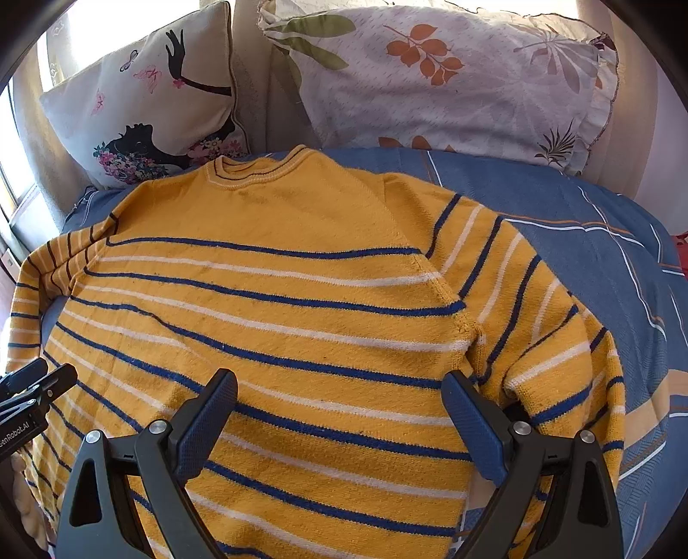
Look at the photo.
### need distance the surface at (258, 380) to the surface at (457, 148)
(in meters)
0.347 m.

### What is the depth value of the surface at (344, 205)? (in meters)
0.198 m.

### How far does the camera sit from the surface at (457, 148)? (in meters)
0.285 m.

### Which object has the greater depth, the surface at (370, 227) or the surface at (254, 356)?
The surface at (370, 227).

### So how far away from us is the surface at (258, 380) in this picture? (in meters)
0.137 m.

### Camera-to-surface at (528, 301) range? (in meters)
0.129 m.

